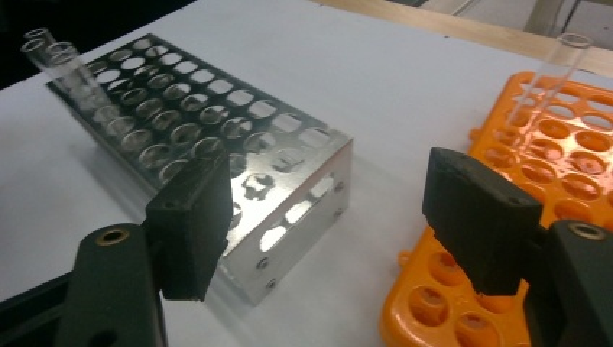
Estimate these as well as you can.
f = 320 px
(1) Given the orange rack located at column 548, row 166 and pixel column 500, row 74, return the one closer to the camera.
A: the orange rack located at column 548, row 166
B: pixel column 500, row 74
Solution: A
(2) How far away does pixel column 107, row 58 sit from the point where this was shot?
A: 0.176 m
B: 0.435 m
C: 0.277 m
Solution: C
(3) Give me the range from the camera to pixel column 574, row 201.
A: 0.020 m
B: 0.178 m
C: 0.041 m
D: 0.086 m
Solution: B
(4) what depth is pixel column 337, row 101 at
A: 0.227 m
B: 0.329 m
Solution: B
(5) If you measured from the camera, would pixel column 485, row 323 or pixel column 327, row 307 be closer?
A: pixel column 327, row 307
B: pixel column 485, row 323
Solution: B
(6) For the log: distance between the orange rack located at column 548, row 166 and pixel column 327, row 307?
A: 0.104 m
B: 0.164 m
Solution: B
(7) How far off is pixel column 299, row 273 from whoever took this picture?
A: 0.079 m
B: 0.214 m
C: 0.130 m
D: 0.048 m
Solution: B
